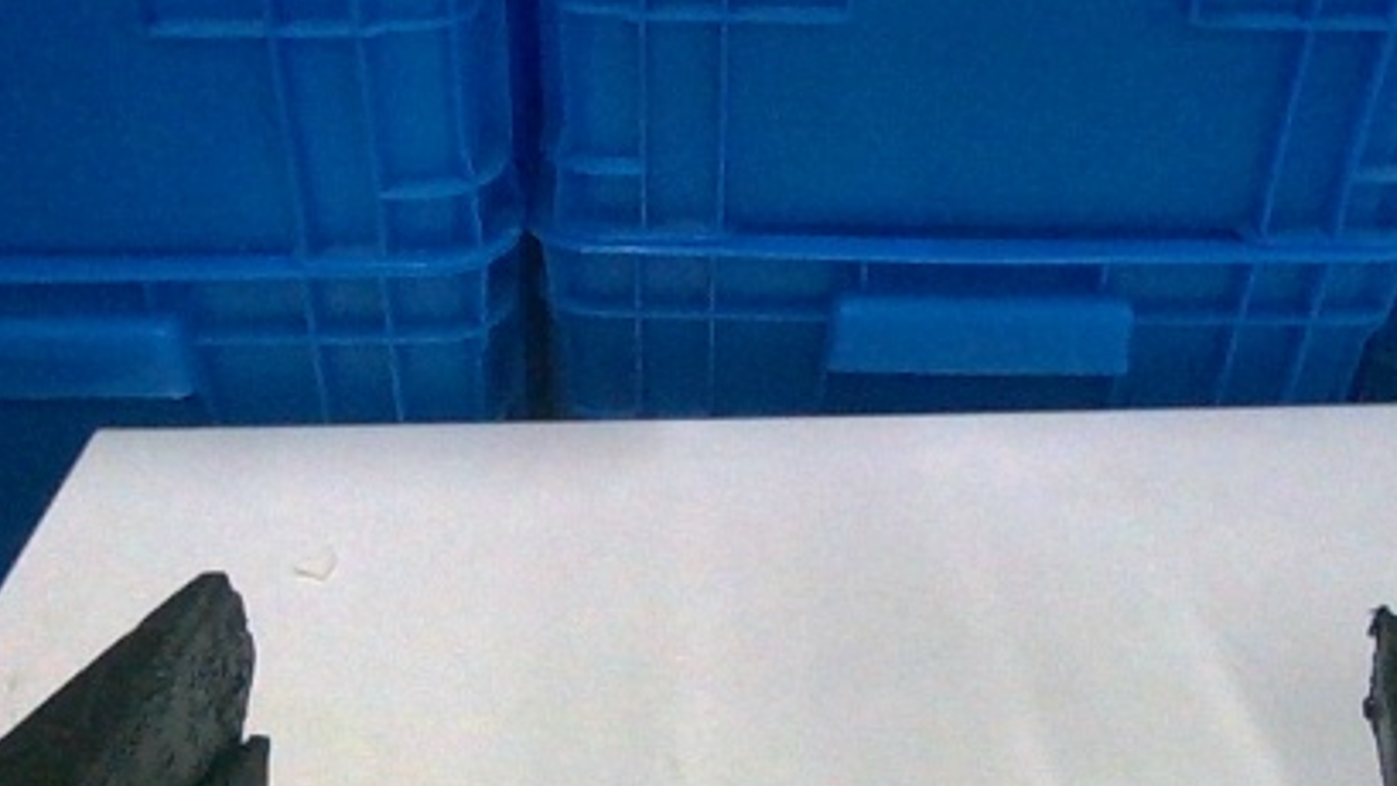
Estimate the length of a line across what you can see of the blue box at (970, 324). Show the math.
True size ≈ 29.9 cm
Endpoints: (555, 324), (1374, 324)
Apparent size = 1374 − 555 = 819 px
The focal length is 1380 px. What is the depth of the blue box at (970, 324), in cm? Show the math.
Distance = focal length × true size / apparent size = 1380 × 29.9 / 819 = 50.4 cm
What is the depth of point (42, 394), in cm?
46.5
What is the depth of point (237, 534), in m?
0.425
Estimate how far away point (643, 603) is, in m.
0.403
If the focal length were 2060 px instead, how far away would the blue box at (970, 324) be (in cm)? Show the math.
Distance = focal length × true size / apparent size = 2060 × 29.9 / 819 = 75.2 cm
